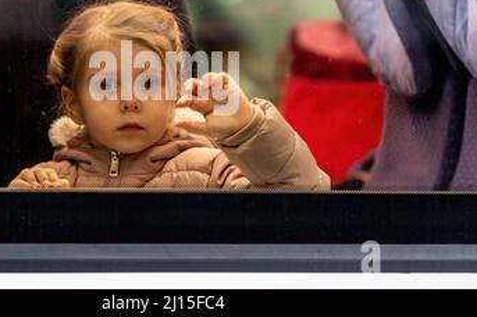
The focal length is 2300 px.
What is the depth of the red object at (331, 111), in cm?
520.7
